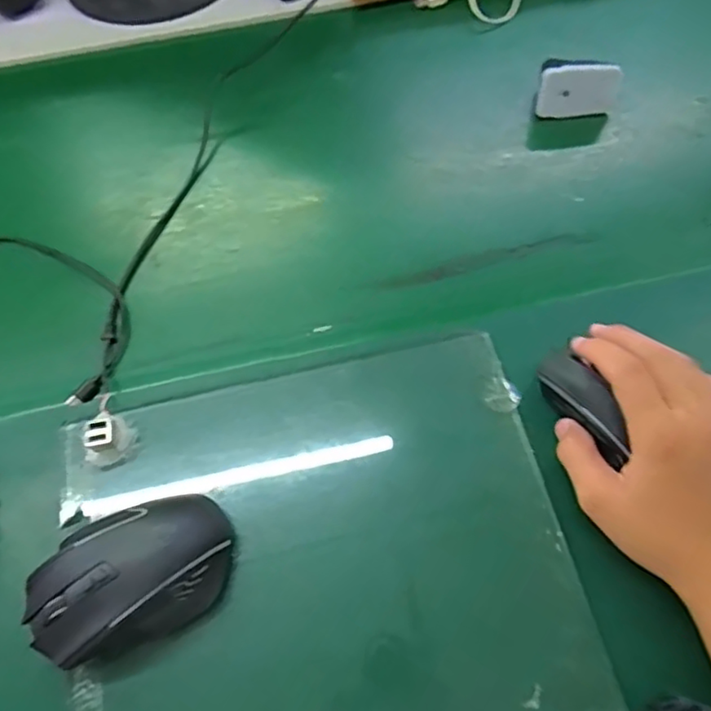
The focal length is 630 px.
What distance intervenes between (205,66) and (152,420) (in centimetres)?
35.0

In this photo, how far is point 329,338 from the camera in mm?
466

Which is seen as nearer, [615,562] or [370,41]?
[615,562]

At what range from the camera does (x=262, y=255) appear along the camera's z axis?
0.52 meters

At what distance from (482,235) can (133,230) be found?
30.1 cm

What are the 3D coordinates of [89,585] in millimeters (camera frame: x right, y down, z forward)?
(-145, 125, 343)

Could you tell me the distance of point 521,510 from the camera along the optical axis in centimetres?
39.4

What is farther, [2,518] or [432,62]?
[432,62]

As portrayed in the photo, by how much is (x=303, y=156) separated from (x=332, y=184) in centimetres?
3.8

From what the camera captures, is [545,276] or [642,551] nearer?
[642,551]

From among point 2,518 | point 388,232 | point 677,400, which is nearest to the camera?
point 677,400

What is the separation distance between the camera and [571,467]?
0.38 meters

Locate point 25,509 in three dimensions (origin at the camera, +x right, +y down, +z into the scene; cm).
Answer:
(-21.5, 10.0, 41.1)

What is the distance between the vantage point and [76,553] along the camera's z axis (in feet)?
1.16

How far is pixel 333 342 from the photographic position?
463 millimetres

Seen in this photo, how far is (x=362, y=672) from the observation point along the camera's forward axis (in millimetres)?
378

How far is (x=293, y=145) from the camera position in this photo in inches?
23.21

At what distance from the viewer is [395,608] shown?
39.2 cm

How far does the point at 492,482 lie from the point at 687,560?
11.5cm

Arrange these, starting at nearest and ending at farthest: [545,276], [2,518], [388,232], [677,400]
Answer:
[677,400] → [2,518] → [545,276] → [388,232]

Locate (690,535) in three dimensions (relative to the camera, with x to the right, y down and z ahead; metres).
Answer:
(0.183, 0.099, 0.346)

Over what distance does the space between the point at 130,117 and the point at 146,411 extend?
0.31 metres

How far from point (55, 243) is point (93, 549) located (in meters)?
0.29
